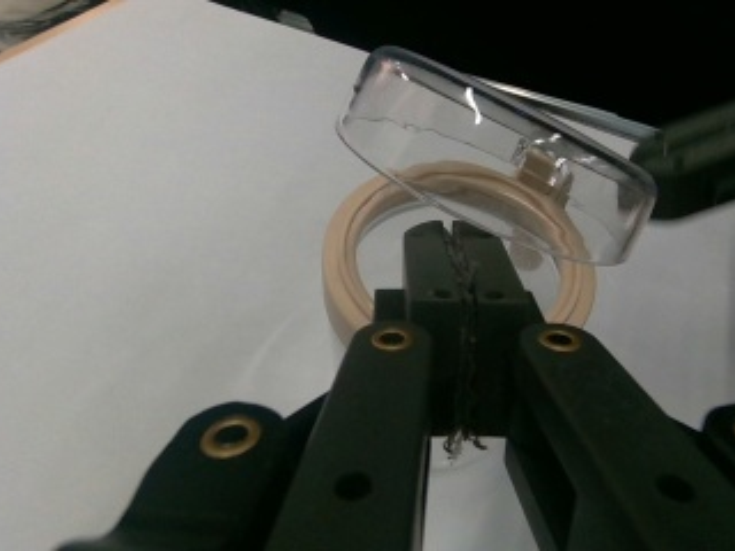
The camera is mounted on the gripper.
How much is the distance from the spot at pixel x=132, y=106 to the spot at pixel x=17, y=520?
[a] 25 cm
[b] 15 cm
[a]
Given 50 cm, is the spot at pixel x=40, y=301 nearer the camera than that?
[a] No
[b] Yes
[b]
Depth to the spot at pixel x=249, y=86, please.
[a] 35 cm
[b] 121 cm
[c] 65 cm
[a]
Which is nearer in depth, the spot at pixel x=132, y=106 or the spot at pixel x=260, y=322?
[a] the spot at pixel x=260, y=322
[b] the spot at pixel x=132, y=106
[a]
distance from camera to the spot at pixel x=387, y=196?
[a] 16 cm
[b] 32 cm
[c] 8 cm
[a]
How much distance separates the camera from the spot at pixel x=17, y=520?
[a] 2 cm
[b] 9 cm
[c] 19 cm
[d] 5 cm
[c]
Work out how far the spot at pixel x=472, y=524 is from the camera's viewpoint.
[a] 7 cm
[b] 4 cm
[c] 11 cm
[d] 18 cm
[d]
